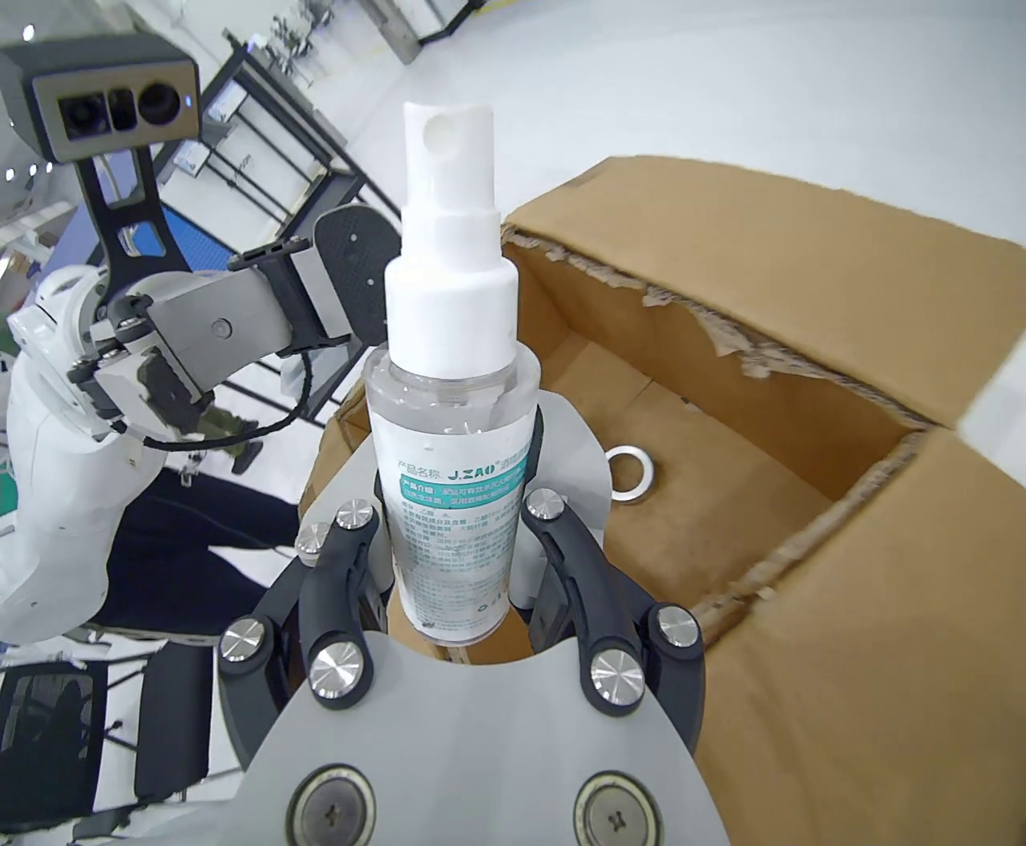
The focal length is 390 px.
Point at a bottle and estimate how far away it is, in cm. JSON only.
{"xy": [450, 383], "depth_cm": 7.4}
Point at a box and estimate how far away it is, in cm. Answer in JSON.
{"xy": [796, 348], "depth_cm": 15.9}
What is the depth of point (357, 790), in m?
0.047
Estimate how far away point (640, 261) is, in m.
0.223
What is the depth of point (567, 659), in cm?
6.1
